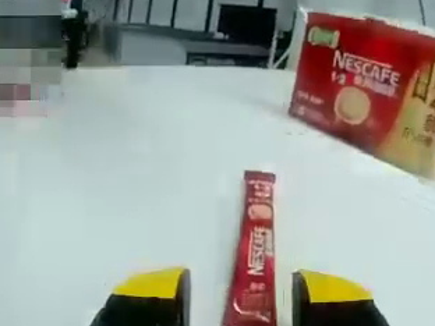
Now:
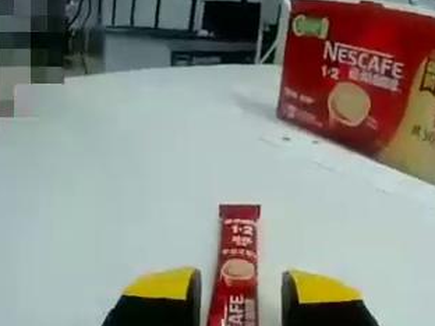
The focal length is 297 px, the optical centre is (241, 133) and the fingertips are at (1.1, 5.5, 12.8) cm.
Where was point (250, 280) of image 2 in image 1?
[269, 219]
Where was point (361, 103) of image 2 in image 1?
[363, 106]
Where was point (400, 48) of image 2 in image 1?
[398, 59]
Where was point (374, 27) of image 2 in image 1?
[376, 40]
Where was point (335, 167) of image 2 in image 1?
[338, 160]
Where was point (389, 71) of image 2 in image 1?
[388, 79]
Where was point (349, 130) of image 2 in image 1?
[351, 128]
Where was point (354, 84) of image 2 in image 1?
[358, 89]
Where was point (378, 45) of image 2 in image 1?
[379, 56]
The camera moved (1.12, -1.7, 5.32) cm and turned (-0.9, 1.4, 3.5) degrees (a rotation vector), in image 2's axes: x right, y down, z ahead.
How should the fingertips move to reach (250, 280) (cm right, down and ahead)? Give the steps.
Match in image 1: (269, 219)
Lens distortion: too large to triangulate
Estimated depth ~ 13.0 cm
Right of the camera ~ 0.4 cm
Down from the camera ~ 7.0 cm
From the fingertips = (right, down, depth) - fingertips = (0.4, 7.0, 13.0) - (1.1, 5.5, 12.8) = (-0.7, 1.5, 0.2) cm
Would closing now pinch that exact spot? maybe
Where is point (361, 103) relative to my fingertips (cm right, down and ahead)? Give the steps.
Match in image 1: (363, 106)
Lens distortion: small
Without the rotation = (363, 106) rotated by (0.9, -1.4, -3.5) degrees = (353, 94)
Disparity in y = 94 - 103 = -9 px, too small to triangulate
Estimated depth ~ 31.2 cm
Right of the camera ~ 13.5 cm
Down from the camera ~ -3.4 cm
From the fingertips = (right, down, depth) - fingertips = (13.5, -3.4, 31.2) - (1.1, 5.5, 12.8) = (12.4, -8.9, 18.4) cm
Would closing now pinch that exact spot? no
